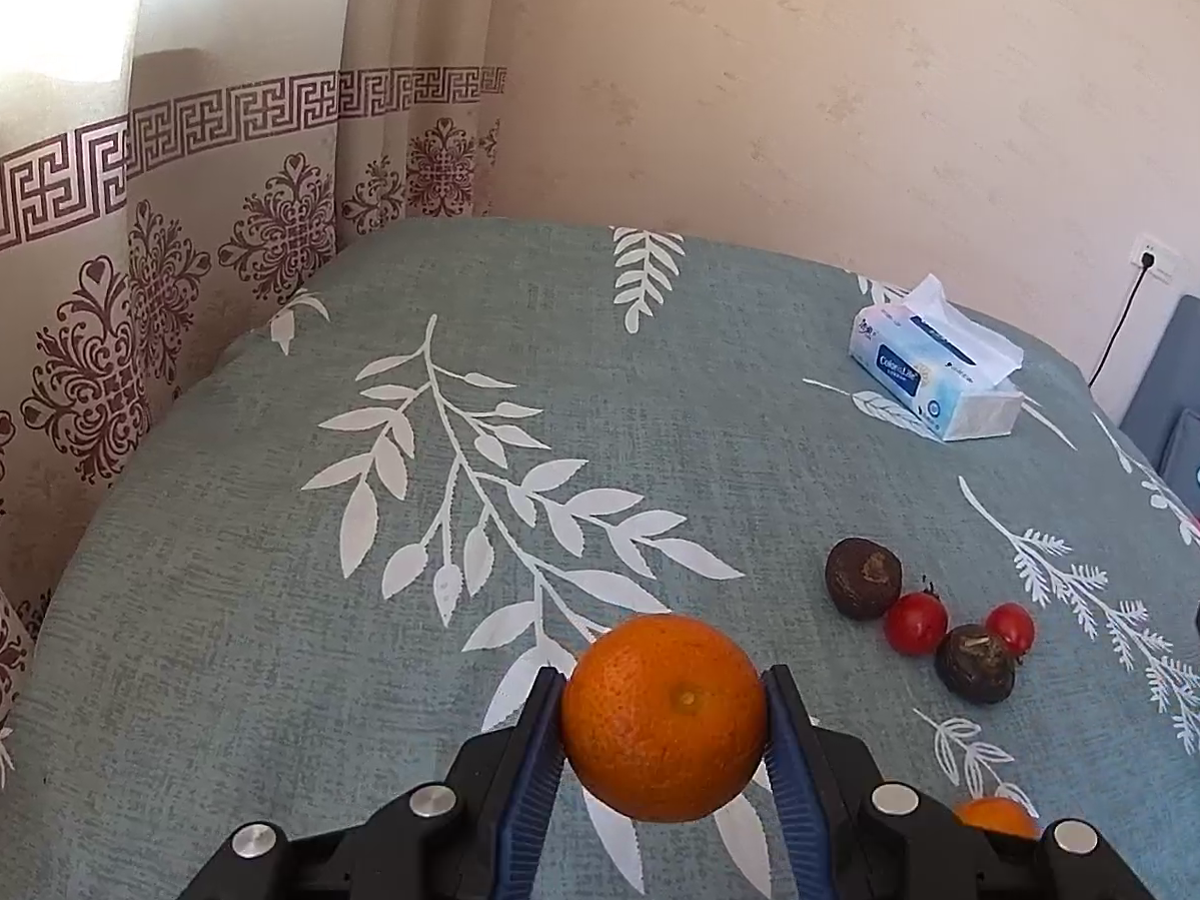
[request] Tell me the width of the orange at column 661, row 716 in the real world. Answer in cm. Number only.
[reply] 3.7
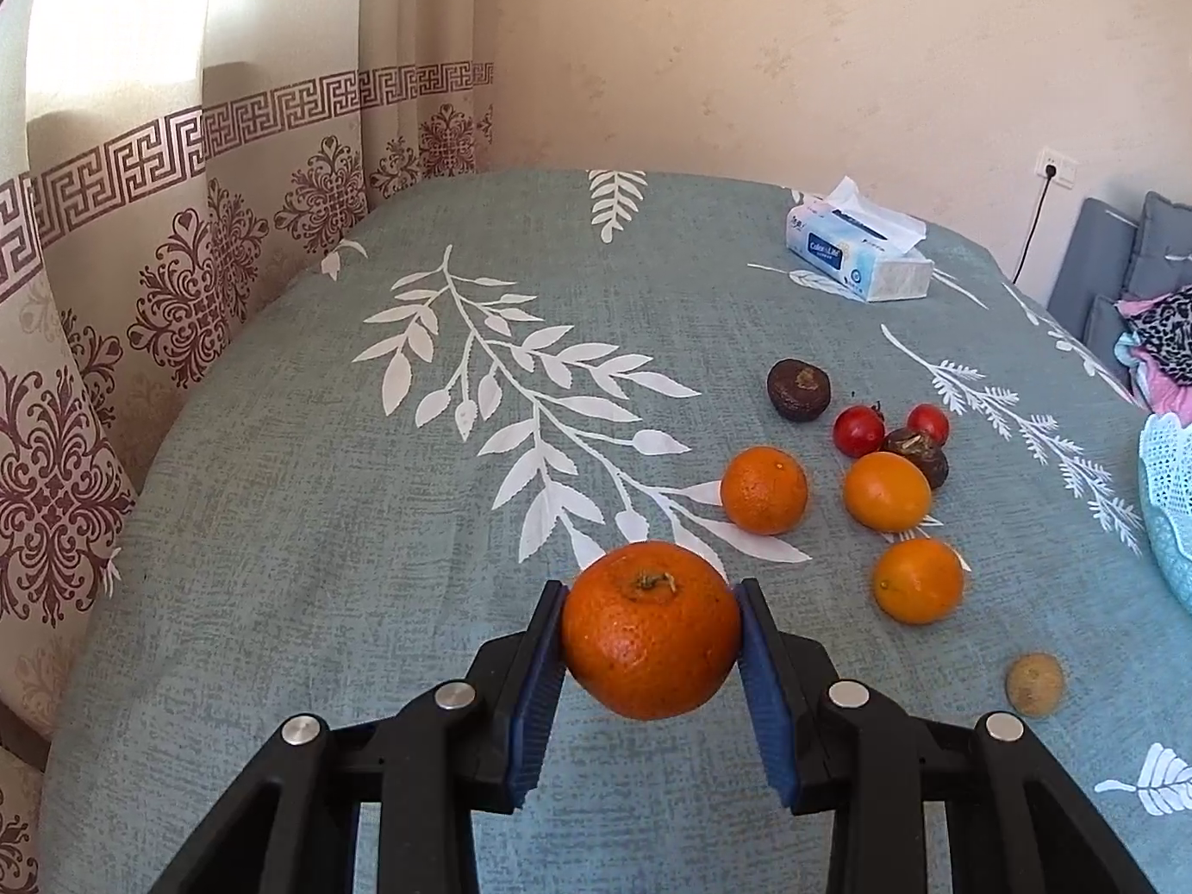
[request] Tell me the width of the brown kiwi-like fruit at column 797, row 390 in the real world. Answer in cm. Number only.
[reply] 3.8
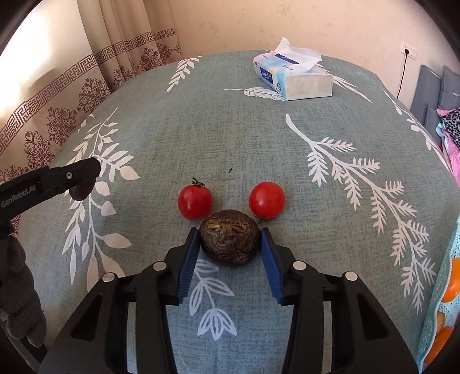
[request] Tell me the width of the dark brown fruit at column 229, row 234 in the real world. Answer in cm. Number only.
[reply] 3.8
